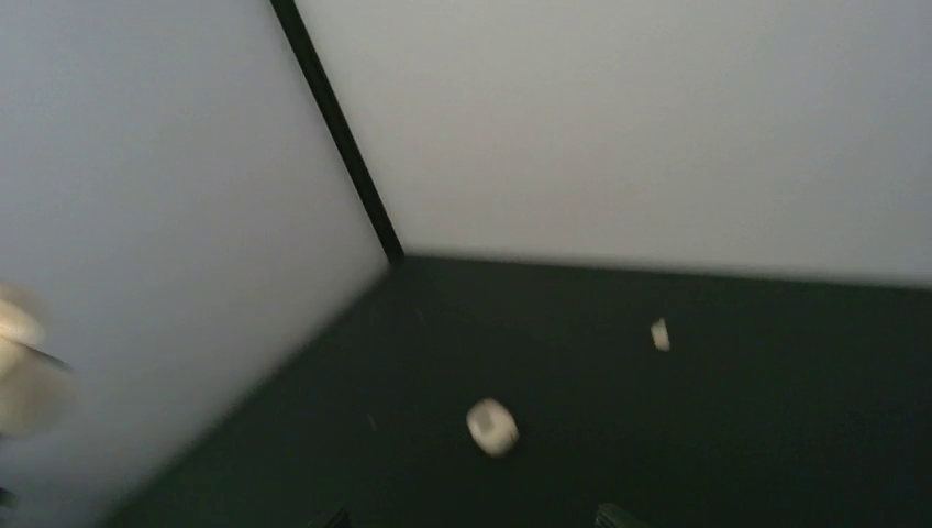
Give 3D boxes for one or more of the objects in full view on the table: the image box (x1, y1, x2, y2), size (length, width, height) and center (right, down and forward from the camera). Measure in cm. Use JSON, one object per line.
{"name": "small white block", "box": [467, 398, 519, 458], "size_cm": [7.1, 4.8, 2.6], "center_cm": [2.8, 18.6, 54.9]}

